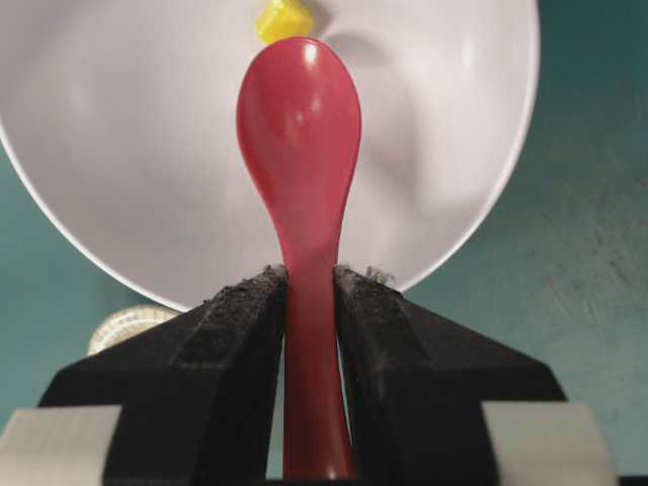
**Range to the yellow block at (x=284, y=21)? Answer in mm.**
208 mm.

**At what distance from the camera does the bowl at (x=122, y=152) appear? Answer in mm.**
221 mm.

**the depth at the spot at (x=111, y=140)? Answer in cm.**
21.8 cm.

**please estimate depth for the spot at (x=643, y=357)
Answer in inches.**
10.7 in.

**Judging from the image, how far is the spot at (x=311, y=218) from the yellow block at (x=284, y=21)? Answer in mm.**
75 mm.

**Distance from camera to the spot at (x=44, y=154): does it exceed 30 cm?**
No.

